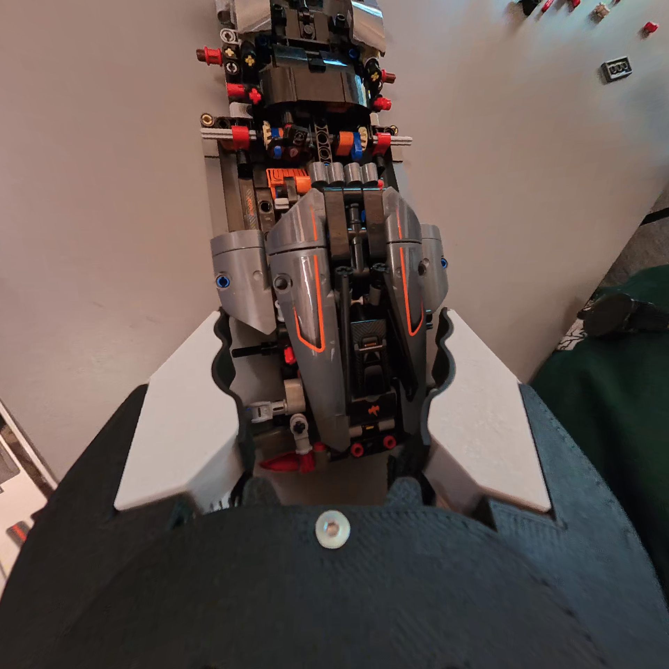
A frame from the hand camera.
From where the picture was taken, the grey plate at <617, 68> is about 251 mm away.
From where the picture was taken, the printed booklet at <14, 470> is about 133 mm away.
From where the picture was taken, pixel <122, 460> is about 64 mm away.
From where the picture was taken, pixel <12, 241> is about 138 mm away.
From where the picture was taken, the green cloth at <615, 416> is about 160 mm away.
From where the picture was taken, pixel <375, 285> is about 120 mm away.
